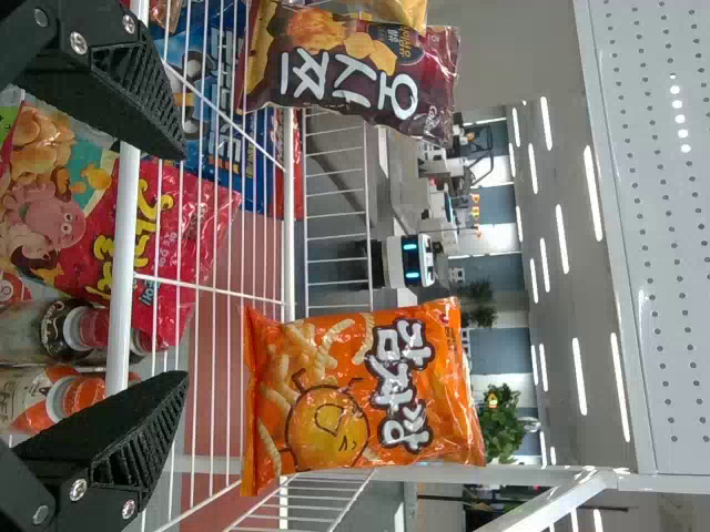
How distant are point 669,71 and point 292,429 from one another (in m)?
0.504

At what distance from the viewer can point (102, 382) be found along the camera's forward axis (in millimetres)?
404

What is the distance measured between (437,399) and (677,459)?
0.697 ft

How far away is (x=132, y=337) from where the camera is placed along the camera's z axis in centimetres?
46.5

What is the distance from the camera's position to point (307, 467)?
37.6cm

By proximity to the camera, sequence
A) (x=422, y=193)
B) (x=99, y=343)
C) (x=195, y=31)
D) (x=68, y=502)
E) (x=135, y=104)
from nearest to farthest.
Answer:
(x=68, y=502) → (x=135, y=104) → (x=99, y=343) → (x=195, y=31) → (x=422, y=193)

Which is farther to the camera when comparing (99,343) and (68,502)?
(99,343)

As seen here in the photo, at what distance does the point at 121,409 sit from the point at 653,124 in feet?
1.653

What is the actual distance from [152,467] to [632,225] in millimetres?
445

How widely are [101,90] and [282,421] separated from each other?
0.323 metres

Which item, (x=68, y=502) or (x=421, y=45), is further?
(x=421, y=45)

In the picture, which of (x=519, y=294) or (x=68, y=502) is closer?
(x=68, y=502)

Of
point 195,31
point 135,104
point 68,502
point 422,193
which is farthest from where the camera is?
point 422,193

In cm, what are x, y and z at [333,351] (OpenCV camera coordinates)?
(-2.4, 8.1, 40.1)

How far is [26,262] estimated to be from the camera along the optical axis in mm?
427

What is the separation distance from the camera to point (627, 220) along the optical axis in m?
0.416

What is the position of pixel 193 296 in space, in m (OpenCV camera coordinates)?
(-0.185, 0.037, 0.486)

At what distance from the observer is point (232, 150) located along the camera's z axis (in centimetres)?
49.3

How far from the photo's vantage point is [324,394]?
1.267 feet

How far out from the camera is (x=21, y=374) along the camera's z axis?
0.396 meters

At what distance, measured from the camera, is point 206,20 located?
51.6 centimetres

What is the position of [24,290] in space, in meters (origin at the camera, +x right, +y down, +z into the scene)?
(-0.388, 0.032, 0.502)

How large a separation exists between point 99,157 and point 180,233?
0.108 meters
